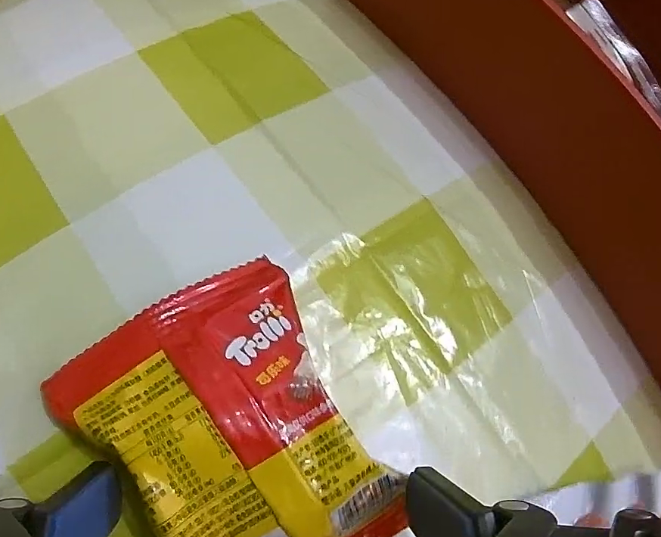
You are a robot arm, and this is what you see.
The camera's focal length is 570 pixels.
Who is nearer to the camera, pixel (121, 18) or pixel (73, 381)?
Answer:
Pixel (73, 381).
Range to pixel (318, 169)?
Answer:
7.9in.
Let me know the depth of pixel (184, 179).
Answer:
7.3in.
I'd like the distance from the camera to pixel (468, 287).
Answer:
7.9in.
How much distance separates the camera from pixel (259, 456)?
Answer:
5.5in.
